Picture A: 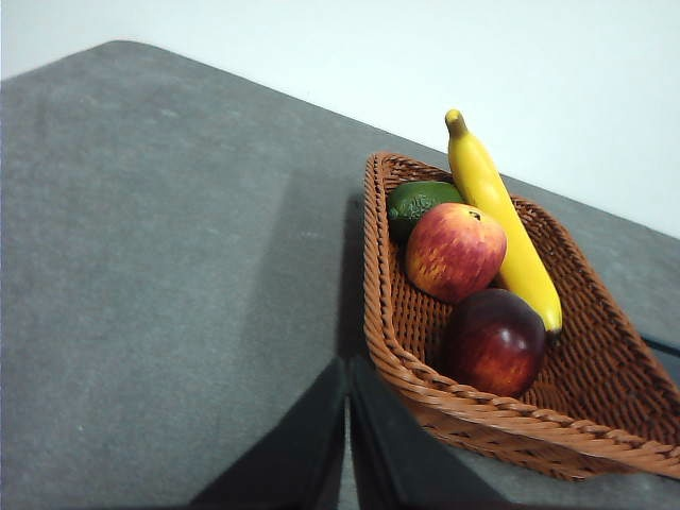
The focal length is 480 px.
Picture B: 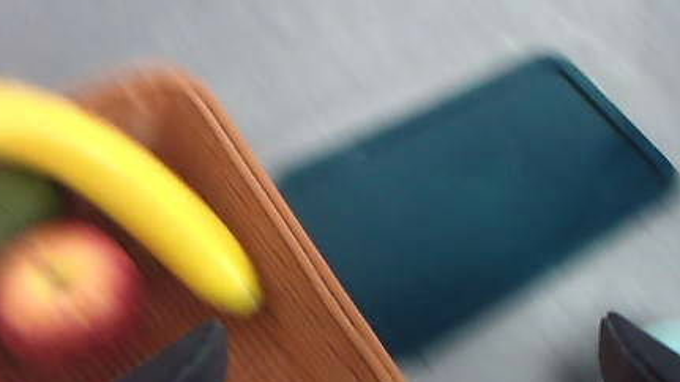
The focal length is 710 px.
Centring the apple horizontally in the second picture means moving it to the right.
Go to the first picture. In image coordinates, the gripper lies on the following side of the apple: left.
